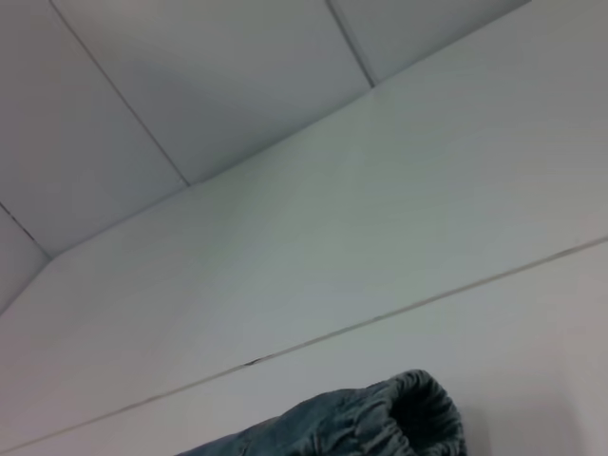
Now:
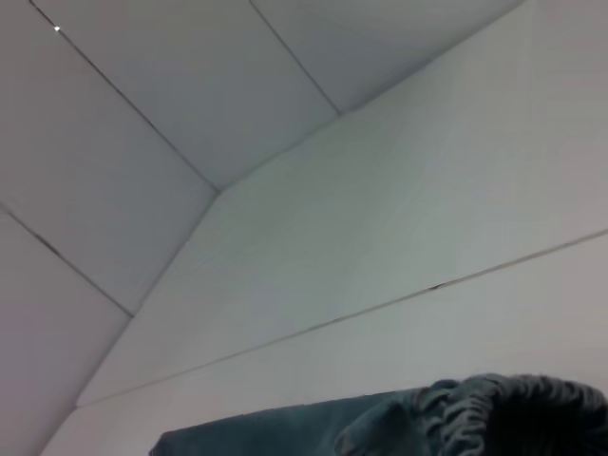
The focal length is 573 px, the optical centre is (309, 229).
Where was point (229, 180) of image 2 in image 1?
[61, 247]
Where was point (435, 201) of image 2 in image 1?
[263, 278]
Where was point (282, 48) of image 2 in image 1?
[128, 116]
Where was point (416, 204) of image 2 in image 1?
[245, 280]
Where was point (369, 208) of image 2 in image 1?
[200, 283]
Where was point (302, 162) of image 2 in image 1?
[142, 232]
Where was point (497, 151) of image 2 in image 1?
[323, 232]
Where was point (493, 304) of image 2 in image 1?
[302, 386]
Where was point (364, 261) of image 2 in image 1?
[186, 339]
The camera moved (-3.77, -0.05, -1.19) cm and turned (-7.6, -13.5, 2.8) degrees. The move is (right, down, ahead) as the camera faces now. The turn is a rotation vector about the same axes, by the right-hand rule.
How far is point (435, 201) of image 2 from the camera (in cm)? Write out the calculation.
Same point in image 1: (263, 278)
Lens distortion: small
Corrected for the turn = (263, 278) rotated by (7.6, 13.5, -2.8) degrees = (400, 200)
Shift in x = 400 - 435 = -35 px
Pixels from centre = 400 - 309 = 91 px
Depth = (focal length × move right - pixels from centre × move ahead) / shift = (573 × (-3.77) - 91 × (-1.19)) / (-35) = (-2160.21 - (-108.29)) / (-35) = -2051.92 / (-35) = 58.6 cm
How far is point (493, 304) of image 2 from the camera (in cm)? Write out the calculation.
Same point in image 1: (302, 386)
Lens distortion: small
Corrected for the turn = (302, 386) rotated by (7.6, 13.5, -2.8) degrees = (444, 306)
Shift in x = 444 - 493 = -49 px
Pixels from centre = 444 - 309 = 135 px
Depth = (focal length × move right - pixels from centre × move ahead) / shift = (573 × (-3.77) - 135 × (-1.19)) / (-49) = (-2160.21 - (-160.65)) / (-49) = -1999.56 / (-49) = 40.8 cm
